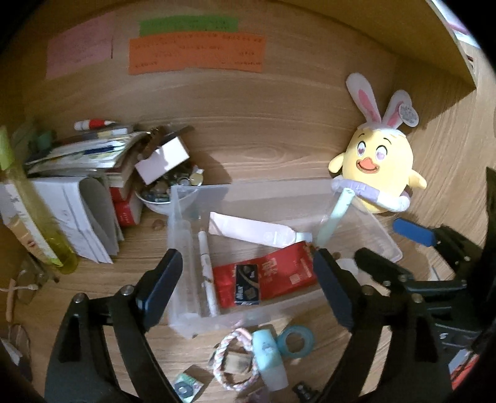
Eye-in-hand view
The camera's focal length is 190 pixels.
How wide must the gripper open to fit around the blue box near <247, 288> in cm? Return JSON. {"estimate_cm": 2.6}
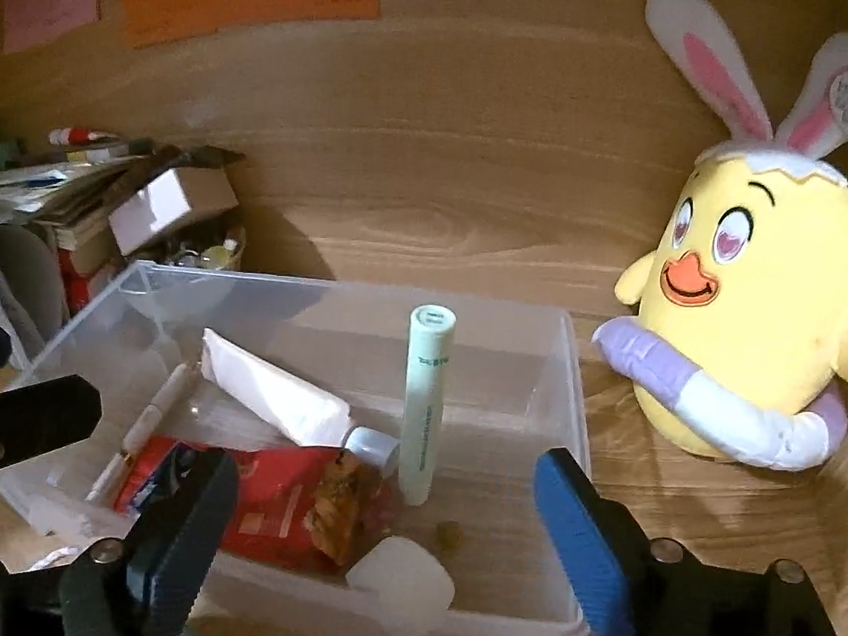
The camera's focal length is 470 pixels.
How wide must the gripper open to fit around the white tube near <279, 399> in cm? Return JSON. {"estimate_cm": 3.1}
